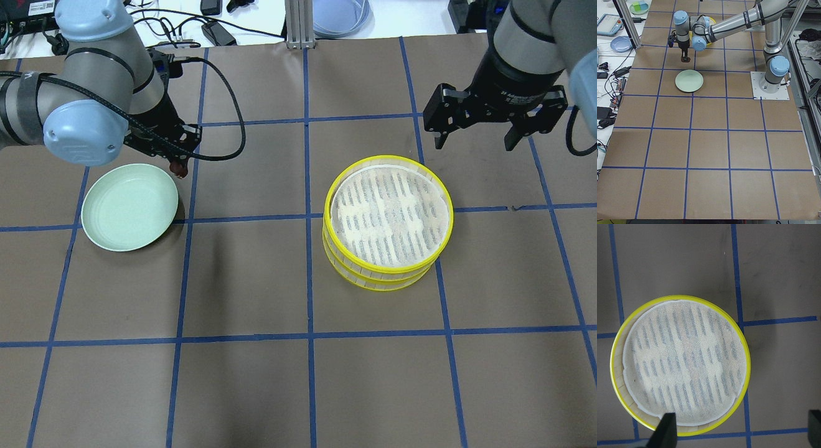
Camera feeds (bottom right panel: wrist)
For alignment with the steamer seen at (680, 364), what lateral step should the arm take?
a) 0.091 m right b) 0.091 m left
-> b
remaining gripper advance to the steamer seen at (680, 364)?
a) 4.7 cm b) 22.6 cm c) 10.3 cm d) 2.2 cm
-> b
